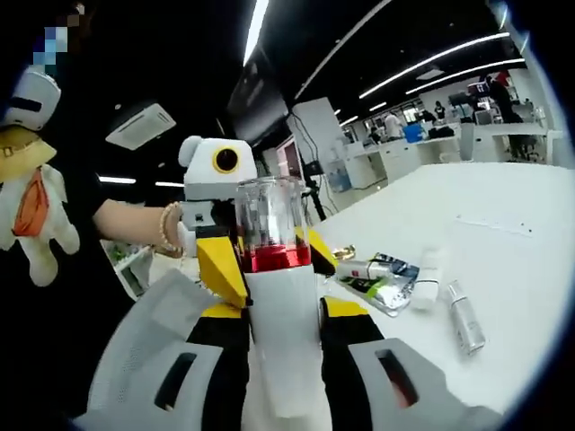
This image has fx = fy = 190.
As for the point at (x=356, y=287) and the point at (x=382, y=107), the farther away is the point at (x=382, y=107).
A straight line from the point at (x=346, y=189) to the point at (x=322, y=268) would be 4209 mm long.
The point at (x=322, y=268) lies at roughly 111 mm from the camera.
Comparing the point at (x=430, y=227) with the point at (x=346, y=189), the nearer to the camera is the point at (x=430, y=227).
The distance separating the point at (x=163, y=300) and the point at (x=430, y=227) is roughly 625 mm.
